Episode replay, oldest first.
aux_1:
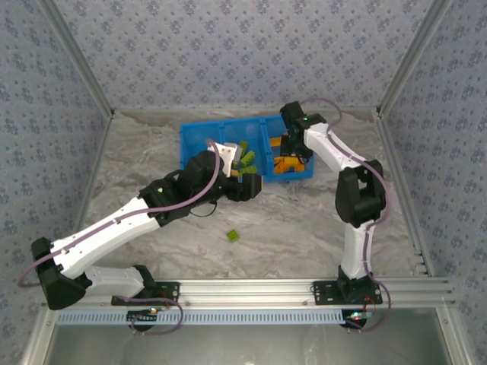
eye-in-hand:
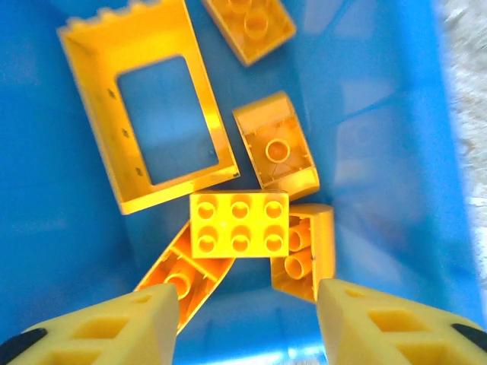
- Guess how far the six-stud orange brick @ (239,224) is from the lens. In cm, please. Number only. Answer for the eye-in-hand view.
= 14.4
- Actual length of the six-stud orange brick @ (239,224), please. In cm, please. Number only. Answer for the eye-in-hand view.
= 4.8
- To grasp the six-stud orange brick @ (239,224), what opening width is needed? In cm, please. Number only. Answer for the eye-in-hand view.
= 3.1
